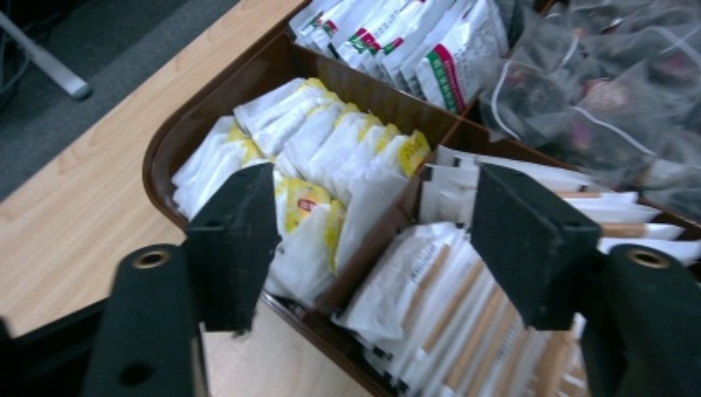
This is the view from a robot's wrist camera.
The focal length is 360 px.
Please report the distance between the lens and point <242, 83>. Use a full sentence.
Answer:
The distance from the camera to point <242, 83> comes out to 8.6 in.
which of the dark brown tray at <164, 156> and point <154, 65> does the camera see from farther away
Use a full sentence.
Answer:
As for the dark brown tray at <164, 156> and point <154, 65>, the farther away is point <154, 65>.
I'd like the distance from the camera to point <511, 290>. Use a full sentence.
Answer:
The distance from the camera to point <511, 290> comes out to 3.5 in.
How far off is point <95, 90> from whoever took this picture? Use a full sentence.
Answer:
Along the camera's viewing axis, point <95, 90> is 55.7 in out.
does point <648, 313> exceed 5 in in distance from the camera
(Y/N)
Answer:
N
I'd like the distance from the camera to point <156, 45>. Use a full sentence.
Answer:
The estimated depth of point <156, 45> from the camera is 59.3 in.
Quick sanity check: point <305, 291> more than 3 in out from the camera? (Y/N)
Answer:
Y
